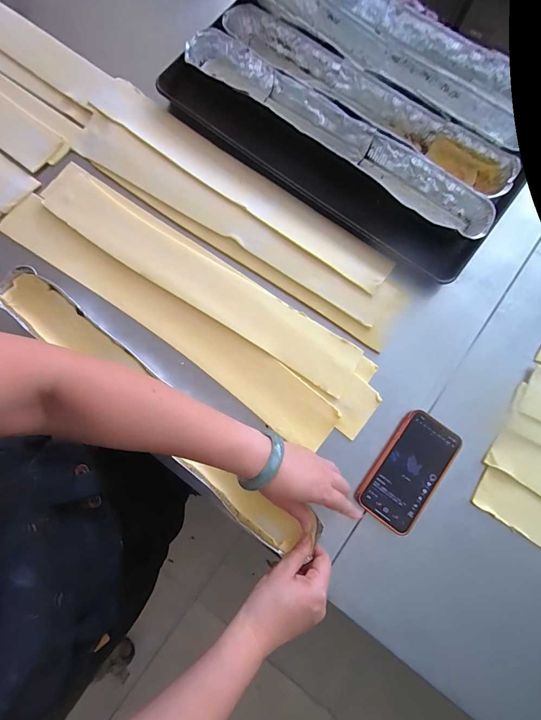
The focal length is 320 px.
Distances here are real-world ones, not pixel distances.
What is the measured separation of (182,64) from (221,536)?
1.345 metres

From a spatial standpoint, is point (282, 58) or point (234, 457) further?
point (282, 58)

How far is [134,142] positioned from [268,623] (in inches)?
28.00

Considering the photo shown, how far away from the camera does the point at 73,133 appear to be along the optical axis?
0.575 m

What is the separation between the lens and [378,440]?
0.473 m

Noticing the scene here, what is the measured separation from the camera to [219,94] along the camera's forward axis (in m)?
0.548

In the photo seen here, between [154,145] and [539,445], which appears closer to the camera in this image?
[539,445]

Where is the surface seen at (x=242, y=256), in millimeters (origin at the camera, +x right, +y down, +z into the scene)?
(-46, -166, 518)

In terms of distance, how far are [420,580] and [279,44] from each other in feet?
3.061

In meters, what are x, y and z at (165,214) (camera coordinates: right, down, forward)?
(-0.173, -0.240, 0.529)

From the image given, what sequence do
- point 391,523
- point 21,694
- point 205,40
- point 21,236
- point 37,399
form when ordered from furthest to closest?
1. point 205,40
2. point 21,236
3. point 391,523
4. point 37,399
5. point 21,694

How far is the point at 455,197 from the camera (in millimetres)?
524

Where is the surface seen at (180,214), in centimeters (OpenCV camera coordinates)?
(-14.8, -24.1, 53.2)

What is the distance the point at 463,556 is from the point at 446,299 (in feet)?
1.239

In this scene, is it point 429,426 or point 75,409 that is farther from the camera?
point 429,426

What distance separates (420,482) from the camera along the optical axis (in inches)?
17.58

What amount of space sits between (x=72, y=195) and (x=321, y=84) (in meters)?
0.486

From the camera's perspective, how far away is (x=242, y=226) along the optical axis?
526 mm

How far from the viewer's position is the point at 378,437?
18.65 inches

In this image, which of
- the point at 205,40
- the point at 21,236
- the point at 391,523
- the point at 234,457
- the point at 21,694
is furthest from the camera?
the point at 205,40

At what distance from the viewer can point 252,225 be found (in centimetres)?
52.6

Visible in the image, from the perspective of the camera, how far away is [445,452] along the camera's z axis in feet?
1.488

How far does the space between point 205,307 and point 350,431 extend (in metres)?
0.285
